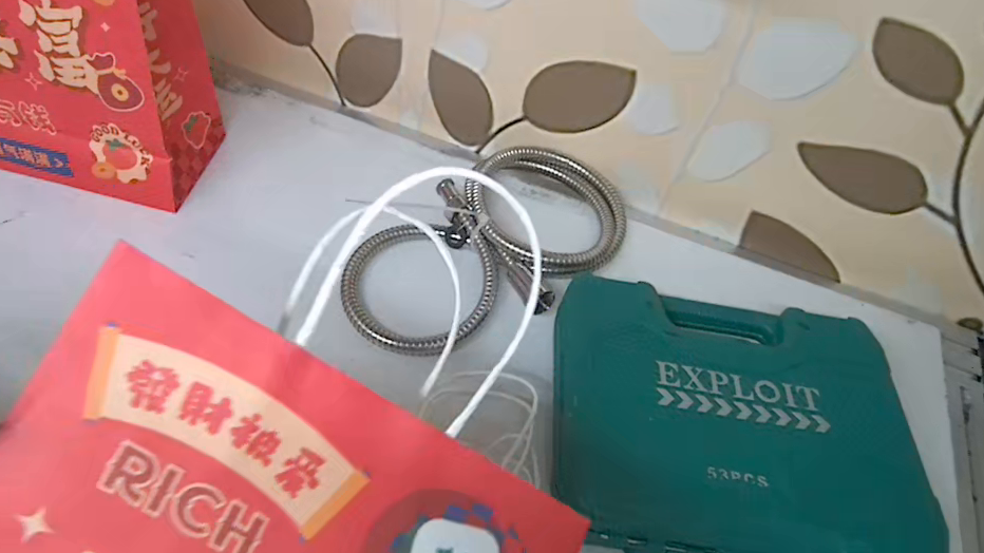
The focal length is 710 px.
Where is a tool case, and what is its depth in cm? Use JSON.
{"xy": [734, 442], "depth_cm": 47.8}
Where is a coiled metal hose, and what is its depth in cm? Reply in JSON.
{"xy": [502, 253], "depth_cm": 61.2}
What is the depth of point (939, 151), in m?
0.604
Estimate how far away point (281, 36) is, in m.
0.730
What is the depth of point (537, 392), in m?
0.540
